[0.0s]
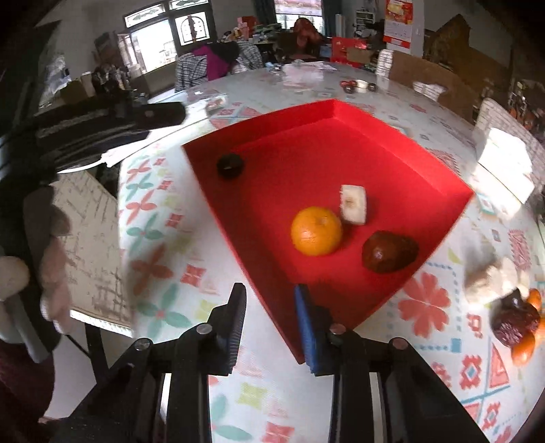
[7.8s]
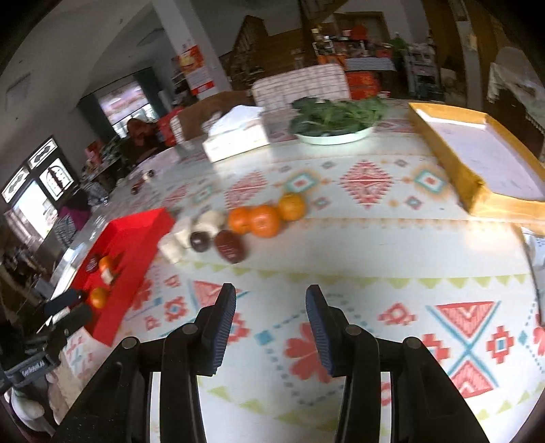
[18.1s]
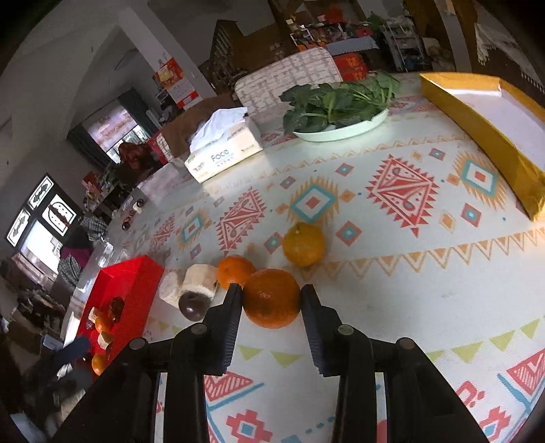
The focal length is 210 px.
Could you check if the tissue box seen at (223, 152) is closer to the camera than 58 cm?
yes
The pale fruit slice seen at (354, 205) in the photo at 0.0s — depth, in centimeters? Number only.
15.3
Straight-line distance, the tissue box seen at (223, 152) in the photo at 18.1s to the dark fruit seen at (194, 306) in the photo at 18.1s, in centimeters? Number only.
26.8
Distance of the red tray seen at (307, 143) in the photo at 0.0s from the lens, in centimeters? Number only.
23.8
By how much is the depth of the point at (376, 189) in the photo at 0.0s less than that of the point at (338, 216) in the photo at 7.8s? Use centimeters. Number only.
3.4
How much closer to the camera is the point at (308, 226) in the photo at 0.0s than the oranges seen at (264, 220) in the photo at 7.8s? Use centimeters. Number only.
7.2
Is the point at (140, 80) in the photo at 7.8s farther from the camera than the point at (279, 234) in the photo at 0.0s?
yes
